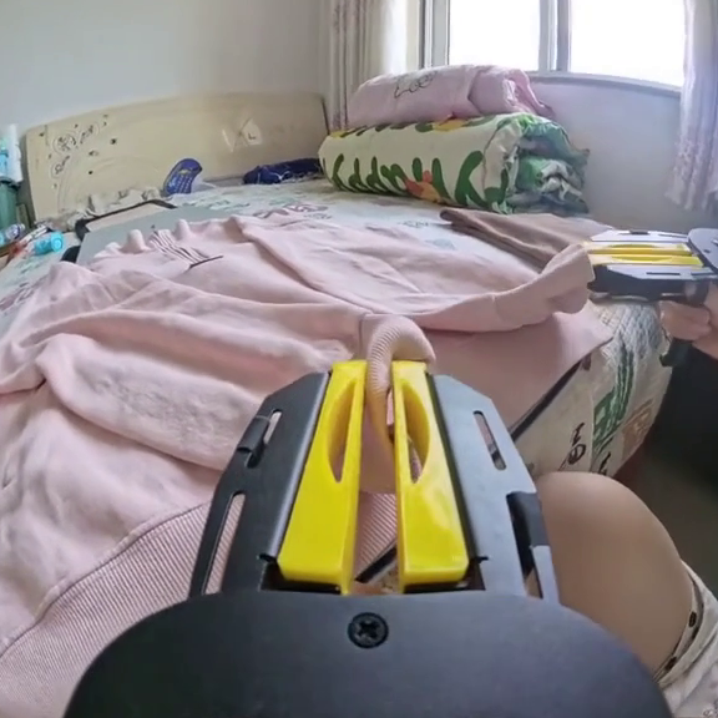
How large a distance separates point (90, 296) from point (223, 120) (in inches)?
96.92

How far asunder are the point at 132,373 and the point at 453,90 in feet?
4.577

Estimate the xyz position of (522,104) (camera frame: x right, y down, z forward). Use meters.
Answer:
(0.612, -0.972, 1.033)

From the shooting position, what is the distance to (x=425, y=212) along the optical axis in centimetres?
100.2

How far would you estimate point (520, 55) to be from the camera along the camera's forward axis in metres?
1.399

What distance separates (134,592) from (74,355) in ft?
0.761

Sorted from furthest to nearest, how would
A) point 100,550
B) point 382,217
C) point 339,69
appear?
1. point 339,69
2. point 382,217
3. point 100,550

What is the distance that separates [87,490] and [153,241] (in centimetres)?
66.6

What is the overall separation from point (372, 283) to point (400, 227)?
1.398 feet

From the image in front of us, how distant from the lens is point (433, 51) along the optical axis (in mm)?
1774

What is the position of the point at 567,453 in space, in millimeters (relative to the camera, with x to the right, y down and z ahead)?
(232, 106, 341)

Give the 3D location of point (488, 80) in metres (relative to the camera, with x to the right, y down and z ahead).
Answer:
(0.454, -1.007, 0.974)

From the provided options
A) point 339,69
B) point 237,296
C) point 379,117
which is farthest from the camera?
point 339,69

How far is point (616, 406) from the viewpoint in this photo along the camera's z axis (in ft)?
1.457

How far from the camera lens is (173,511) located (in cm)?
17.5

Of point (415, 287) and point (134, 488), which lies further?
point (415, 287)

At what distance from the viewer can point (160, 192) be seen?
6.139ft

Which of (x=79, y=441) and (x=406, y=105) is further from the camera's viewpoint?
(x=406, y=105)

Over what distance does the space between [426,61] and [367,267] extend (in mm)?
2363

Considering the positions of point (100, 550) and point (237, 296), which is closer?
point (100, 550)

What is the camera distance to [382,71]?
5.749 feet

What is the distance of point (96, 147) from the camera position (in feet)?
5.371

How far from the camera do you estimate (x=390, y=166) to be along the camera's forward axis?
1253 millimetres
